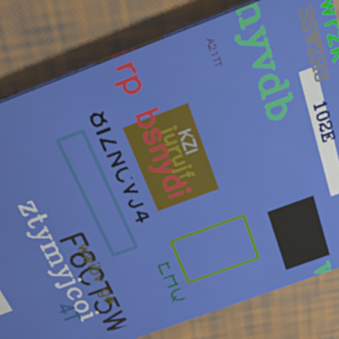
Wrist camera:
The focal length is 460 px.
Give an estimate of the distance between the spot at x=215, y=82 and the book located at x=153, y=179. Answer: Approx. 2.2 in.
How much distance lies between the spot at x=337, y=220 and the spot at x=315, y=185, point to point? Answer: Approx. 1.0 in.
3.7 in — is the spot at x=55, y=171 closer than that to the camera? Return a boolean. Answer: False
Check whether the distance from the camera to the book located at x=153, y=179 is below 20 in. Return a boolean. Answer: True
